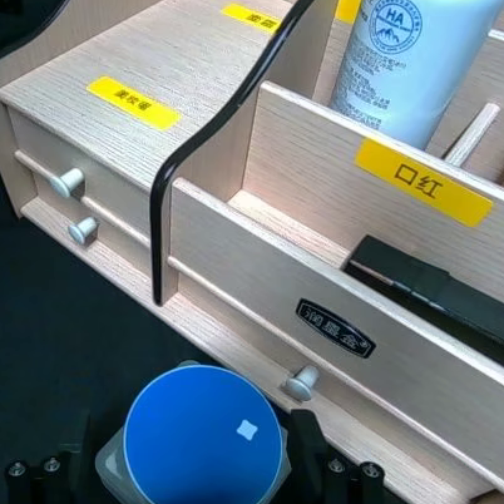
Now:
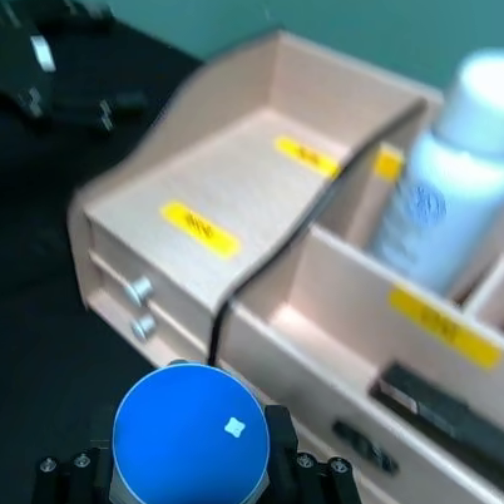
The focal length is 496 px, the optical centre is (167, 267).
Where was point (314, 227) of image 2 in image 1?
[266, 84]
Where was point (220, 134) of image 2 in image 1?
[156, 2]
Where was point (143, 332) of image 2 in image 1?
[82, 236]
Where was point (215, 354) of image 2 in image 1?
[158, 242]
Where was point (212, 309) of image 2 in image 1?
[150, 187]
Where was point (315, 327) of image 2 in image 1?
[275, 209]
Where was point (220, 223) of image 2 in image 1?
[157, 96]
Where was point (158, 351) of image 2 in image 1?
[103, 257]
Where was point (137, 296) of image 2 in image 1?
[65, 188]
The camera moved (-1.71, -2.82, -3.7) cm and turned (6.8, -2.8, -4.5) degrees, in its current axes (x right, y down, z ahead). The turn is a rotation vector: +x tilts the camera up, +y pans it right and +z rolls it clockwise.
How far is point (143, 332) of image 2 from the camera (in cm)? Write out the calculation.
Same point in image 1: (82, 236)
Lens distortion: small
Corrected for the turn = (82, 236) rotated by (-6.8, 2.8, 4.5) degrees = (107, 289)
Parallax in y = 289 - 332 = -43 px
Pixels from centre = 289 - 267 = 22 px
Depth = (focal length · move down - pixels from centre · move ahead) / parallax = (496 · (-2.82) - 22 · (-3.7)) / (-43) = (-1398.72 - (-81.4)) / (-43) = -1317.32 / (-43) = 30.6 cm
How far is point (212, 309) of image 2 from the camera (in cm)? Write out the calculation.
Same point in image 1: (150, 187)
Lens distortion: small
Corrected for the turn = (150, 187) rotated by (-6.8, 2.8, 4.5) degrees = (178, 246)
Parallax in y = 246 - 309 = -63 px
Pixels from centre = 246 - 267 = -21 px
Depth = (focal length · move down - pixels from centre · move ahead) / parallax = (496 · (-2.82) - (-21) · (-3.7)) / (-63) = (-1398.72 - 77.7) / (-63) = -1476.42 / (-63) = 23.4 cm
